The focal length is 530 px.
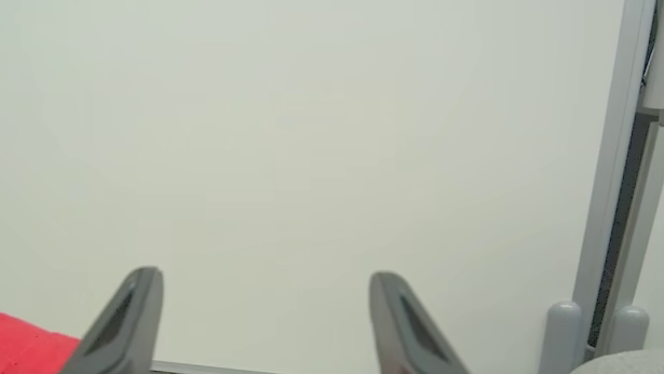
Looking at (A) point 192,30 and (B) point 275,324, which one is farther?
(B) point 275,324

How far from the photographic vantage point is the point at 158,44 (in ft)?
2.263

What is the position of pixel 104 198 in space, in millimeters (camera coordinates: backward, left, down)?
(-765, 341, 16)

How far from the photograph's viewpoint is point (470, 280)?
0.720 meters

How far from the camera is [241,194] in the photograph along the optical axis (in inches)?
28.79

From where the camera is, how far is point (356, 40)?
65.6cm

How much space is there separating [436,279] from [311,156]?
9.34 inches

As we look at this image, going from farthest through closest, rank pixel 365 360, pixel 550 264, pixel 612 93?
pixel 365 360 > pixel 550 264 > pixel 612 93

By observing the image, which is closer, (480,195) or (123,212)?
(480,195)

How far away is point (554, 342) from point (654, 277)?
14.4cm

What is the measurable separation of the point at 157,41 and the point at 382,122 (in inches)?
12.07

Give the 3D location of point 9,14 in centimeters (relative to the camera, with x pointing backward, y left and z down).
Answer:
(-70.6, 44.0, -23.7)

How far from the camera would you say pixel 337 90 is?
0.676 m

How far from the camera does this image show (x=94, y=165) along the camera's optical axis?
2.463 ft

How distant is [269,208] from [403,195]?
181 mm

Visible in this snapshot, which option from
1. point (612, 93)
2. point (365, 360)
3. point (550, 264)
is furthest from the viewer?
point (365, 360)

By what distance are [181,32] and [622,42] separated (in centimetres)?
50.5

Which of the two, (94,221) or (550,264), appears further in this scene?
(94,221)

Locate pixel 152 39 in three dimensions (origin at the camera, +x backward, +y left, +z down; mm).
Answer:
(-689, 232, -189)

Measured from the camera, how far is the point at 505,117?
658mm

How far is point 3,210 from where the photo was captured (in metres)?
0.798

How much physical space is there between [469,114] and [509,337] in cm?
31.2

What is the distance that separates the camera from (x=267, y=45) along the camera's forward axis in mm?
672
